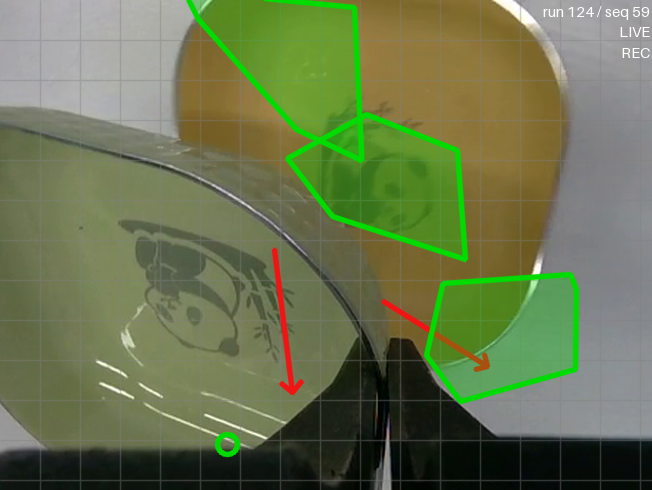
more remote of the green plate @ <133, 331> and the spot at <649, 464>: the green plate @ <133, 331>
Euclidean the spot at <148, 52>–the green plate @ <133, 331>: 15 centimetres
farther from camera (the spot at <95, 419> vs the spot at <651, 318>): the spot at <651, 318>
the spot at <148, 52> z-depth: 29 centimetres
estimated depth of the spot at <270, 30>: 23 centimetres
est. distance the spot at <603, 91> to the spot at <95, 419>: 24 centimetres
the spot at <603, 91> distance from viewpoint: 24 centimetres
